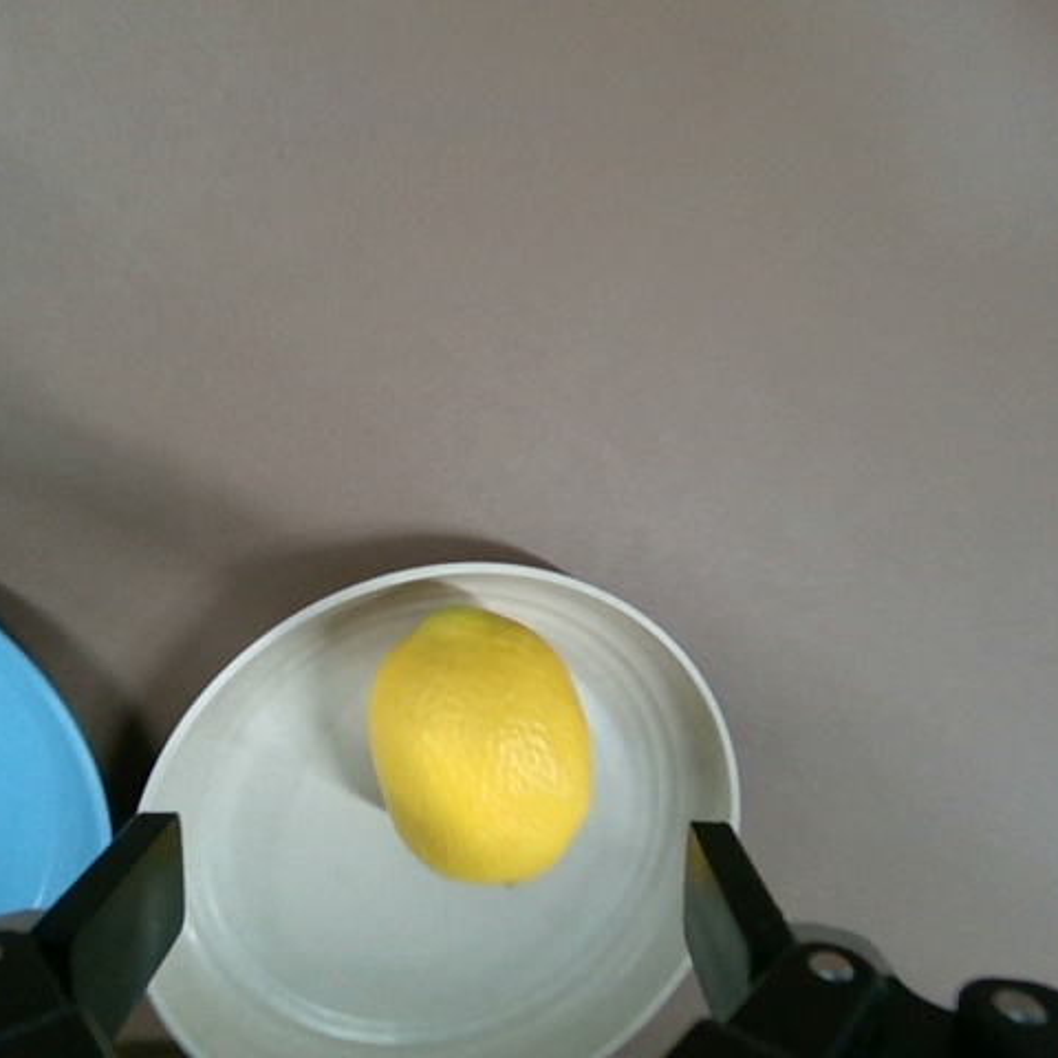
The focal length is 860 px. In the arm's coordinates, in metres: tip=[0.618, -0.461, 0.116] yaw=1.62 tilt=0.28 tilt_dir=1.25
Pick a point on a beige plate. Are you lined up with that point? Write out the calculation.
Beige plate: at (265, 937)
Going straight down, the gripper lands at: (375, 701)
Gap right in the picture ≈ -0.036 m
Gap up in the picture ≈ -0.087 m
Picture right, in the arm's axes = (cos(yaw), sin(yaw)) = (cos(1.62), sin(1.62)) = (-0.049, 0.999)
Picture up, in the arm's axes = (-sin(yaw), cos(yaw)) = (-0.999, -0.049)
Move = gap right · picture right + gap up · picture up = -0.036 · (-0.049, 0.999) + (-0.087) · (-0.999, -0.049) = (0.089, -0.032) m
Target = tip + move = (0.618, -0.461) + (0.089, -0.032) = (0.707, -0.493) m
Distance to move = √(0.089² + (-0.032)²) = 0.095 m
Lined up (within 0.02 m)? 0.095 ≥ 0.02, so no
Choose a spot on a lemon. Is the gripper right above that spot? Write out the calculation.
Lemon: at (479, 746)
Going straight down, the gripper lands at: (375, 701)
Gap right in the picture ≈ 0.026 m
Gap up in the picture ≈ -0.008 m
Picture right, in the arm's axes = (cos(yaw), sin(yaw)) = (cos(1.62), sin(1.62)) = (-0.049, 0.999)
Picture up, in the arm's axes = (-sin(yaw), cos(yaw)) = (-0.999, -0.049)
Move = gap right · picture right + gap up · picture up = 0.026 · (-0.049, 0.999) + (-0.008) · (-0.999, -0.049) = (0.007, 0.026) m
Target = tip + move = (0.618, -0.461) + (0.007, 0.026) = (0.625, -0.435) m
Distance to move = √(0.007² + 0.026²) = 0.027 m
Lined up (within 0.02 m)? 0.027 ≥ 0.02, so no
